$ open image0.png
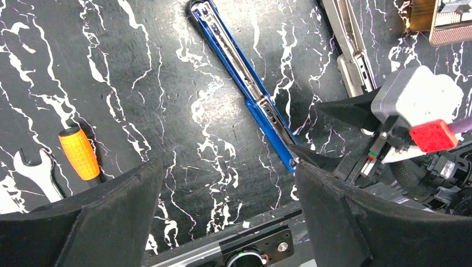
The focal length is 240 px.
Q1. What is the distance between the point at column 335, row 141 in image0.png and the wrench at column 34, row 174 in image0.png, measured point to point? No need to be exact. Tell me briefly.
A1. Best guess: 43 centimeters.

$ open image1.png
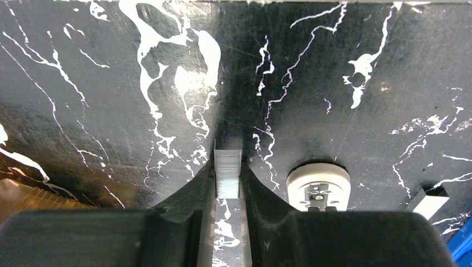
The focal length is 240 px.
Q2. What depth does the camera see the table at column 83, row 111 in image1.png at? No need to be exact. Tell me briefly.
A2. Roughly 13 centimeters from the viewpoint.

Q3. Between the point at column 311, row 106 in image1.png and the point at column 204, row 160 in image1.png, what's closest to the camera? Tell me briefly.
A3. The point at column 311, row 106 in image1.png is closest.

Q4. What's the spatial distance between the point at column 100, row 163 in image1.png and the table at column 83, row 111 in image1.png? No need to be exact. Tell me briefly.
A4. About 5 centimeters apart.

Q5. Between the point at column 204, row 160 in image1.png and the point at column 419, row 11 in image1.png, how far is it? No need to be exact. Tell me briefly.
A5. My estimate is 12 centimeters.

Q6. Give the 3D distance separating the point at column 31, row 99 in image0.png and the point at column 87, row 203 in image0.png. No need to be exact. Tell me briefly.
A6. Approximately 26 centimeters.

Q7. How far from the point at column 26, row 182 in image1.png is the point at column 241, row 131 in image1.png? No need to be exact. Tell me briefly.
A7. Looks like 19 centimeters.

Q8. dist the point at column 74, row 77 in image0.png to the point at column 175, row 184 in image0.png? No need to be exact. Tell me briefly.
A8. Close to 18 centimeters.

